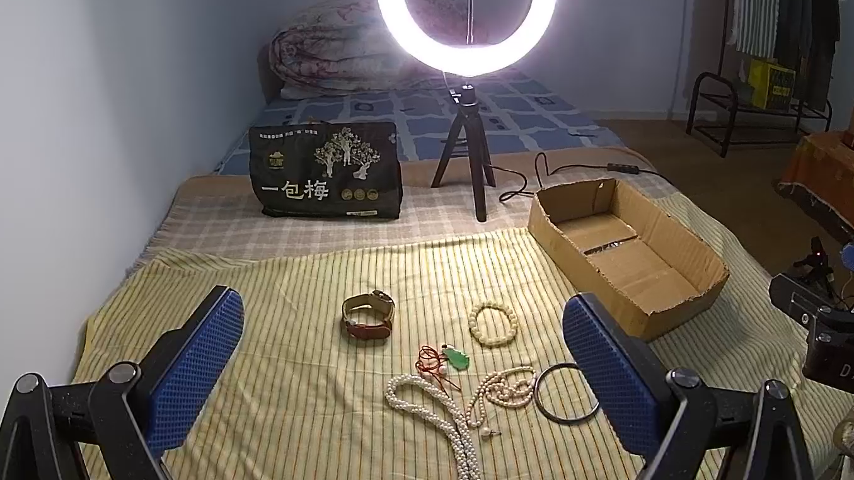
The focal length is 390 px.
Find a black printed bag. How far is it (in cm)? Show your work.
Location: (326, 179)
Edge pixels: (325, 123), (325, 217)
Apparent span = 217 - 123 = 94 px
Real span ~ 14.6 cm
Distance = focal length * real span / apparent span = 390 * 14.6 / 94 = 60.6 cm
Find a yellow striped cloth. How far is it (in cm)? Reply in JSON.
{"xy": [297, 465], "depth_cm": 25.9}
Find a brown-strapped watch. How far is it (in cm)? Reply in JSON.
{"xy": [368, 325], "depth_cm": 38.9}
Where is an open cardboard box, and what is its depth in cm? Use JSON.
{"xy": [625, 257], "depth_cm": 46.3}
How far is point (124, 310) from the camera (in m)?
0.395
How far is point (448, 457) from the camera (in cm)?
26.8
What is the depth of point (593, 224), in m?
0.538
